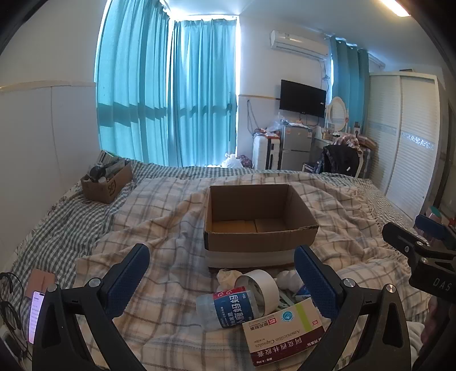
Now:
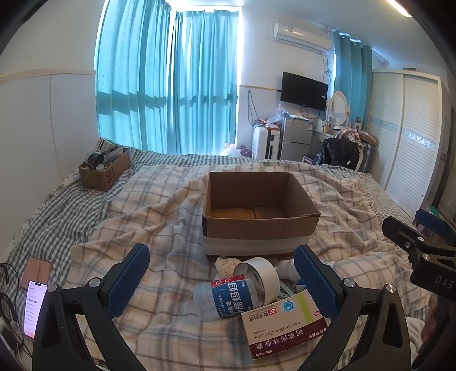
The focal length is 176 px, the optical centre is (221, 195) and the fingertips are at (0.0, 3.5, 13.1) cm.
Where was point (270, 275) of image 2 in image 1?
[270, 286]
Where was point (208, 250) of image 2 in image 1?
[210, 262]
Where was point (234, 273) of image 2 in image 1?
[235, 285]
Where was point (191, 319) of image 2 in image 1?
[194, 329]
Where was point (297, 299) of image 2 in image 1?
[296, 309]
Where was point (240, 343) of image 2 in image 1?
[242, 351]
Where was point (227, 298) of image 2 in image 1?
[228, 309]
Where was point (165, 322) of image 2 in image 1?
[169, 333]
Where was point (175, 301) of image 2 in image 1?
[178, 312]
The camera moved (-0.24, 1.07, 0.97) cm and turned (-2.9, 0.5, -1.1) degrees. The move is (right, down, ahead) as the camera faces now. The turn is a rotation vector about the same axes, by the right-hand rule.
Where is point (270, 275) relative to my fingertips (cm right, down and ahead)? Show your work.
Same point in image 1: (270, 286)
Lens distortion: too large to triangulate
Depth ~ 22.6 cm
Right of the camera ~ 7.1 cm
Down from the camera ~ 11.3 cm
Offset = (right, down, depth) - fingertips = (7.1, 11.3, 22.6) - (0.0, 3.5, 13.1) = (7.1, 7.8, 9.5) cm
Would the fingertips close on that exact spot? no
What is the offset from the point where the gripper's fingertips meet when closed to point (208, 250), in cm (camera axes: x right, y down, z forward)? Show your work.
Same point in image 1: (210, 262)
Lens distortion: small
Corrected for the turn = (210, 262) rotated by (2.9, -0.5, 1.1) degrees = (207, 252)
Parallax in y = 252 - 250 = 2 px, too small to triangulate
Depth ~ 31.7 cm
Right of the camera ~ -2.3 cm
Down from the camera ~ 10.2 cm
Offset = (right, down, depth) - fingertips = (-2.3, 10.2, 31.7) - (0.0, 3.5, 13.1) = (-2.3, 6.7, 18.6) cm
Would the fingertips close on that exact spot? no
